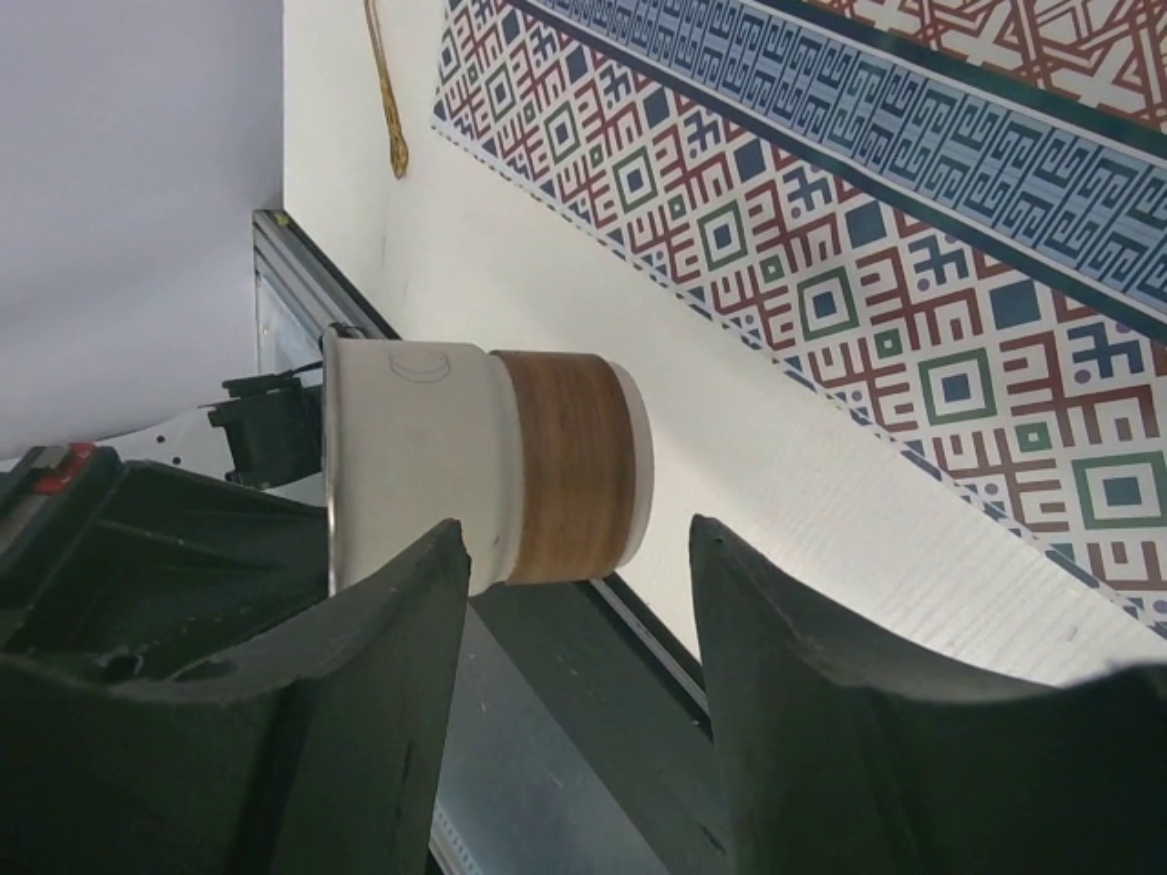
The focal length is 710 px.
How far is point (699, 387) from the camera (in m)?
0.361
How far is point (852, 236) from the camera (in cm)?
27.9
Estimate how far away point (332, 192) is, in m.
0.626
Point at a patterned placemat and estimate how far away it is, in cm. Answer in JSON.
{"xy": [852, 265], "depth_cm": 28.2}
